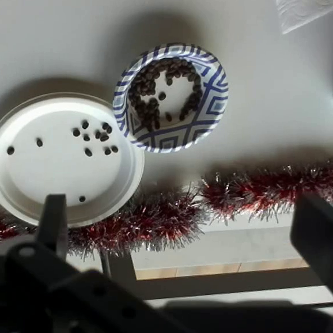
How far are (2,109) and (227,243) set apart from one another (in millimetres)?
441

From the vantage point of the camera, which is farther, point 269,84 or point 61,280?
point 269,84

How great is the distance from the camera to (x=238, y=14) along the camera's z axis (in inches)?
21.38

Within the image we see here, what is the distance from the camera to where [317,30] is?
0.58 m

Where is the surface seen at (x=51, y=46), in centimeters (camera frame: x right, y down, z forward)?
(-14.2, -14.8, 50.5)

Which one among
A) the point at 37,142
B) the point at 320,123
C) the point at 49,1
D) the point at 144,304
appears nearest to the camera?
the point at 144,304

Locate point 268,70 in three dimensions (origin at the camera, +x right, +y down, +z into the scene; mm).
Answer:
(136, -131, 599)

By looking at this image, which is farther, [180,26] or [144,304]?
[180,26]

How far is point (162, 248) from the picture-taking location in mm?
655

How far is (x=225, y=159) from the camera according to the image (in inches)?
26.32

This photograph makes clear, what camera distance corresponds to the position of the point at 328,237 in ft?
0.48

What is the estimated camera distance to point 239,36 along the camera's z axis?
0.56 meters

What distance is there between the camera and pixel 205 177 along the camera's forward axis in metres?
0.68

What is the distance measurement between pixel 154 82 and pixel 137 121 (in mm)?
57

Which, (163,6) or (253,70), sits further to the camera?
(253,70)

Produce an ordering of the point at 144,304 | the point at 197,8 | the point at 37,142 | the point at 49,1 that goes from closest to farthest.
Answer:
the point at 144,304 → the point at 49,1 → the point at 197,8 → the point at 37,142

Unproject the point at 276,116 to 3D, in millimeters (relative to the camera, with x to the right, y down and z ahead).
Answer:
(156, -74, 645)

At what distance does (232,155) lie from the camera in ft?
2.19

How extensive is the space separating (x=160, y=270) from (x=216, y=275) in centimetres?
9.8

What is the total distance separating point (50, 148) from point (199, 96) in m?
0.22

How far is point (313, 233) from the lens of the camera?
6.12 inches

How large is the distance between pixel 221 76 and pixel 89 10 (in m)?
0.18

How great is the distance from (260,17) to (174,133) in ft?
0.60
